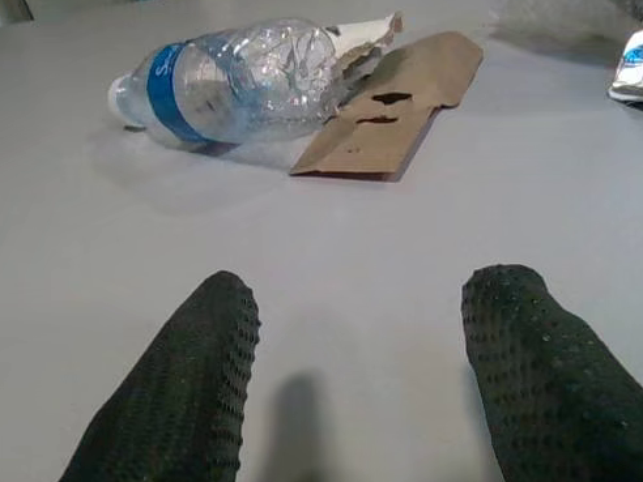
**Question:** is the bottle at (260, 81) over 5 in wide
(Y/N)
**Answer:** N

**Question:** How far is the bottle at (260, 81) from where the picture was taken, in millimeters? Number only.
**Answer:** 243

